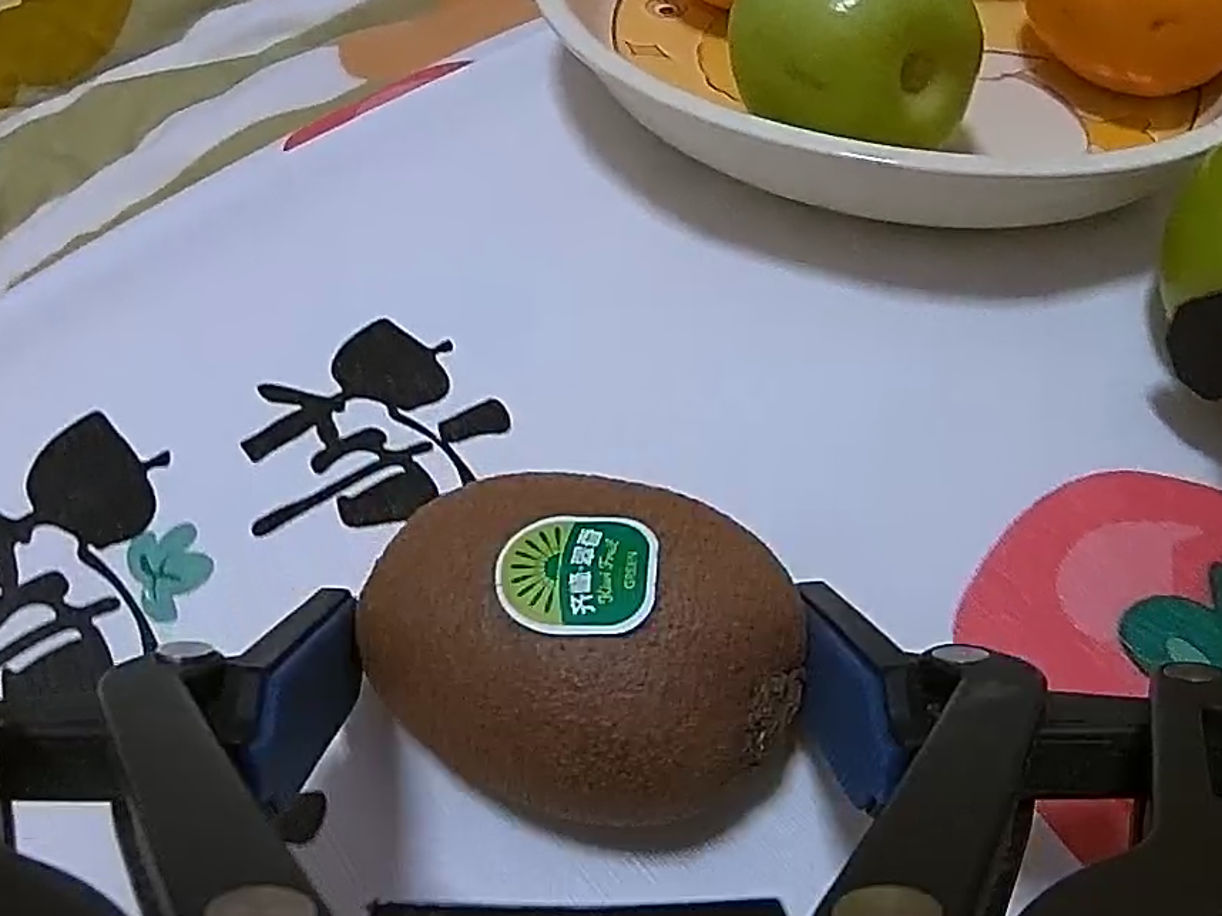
the brown kiwi at x=631, y=725 aperture needed - 59 mm
d(the green apple at x=853, y=37, the brown kiwi at x=631, y=725) - 140 mm
deeper of the green apple at x=853, y=37 and the brown kiwi at x=631, y=725 - The green apple
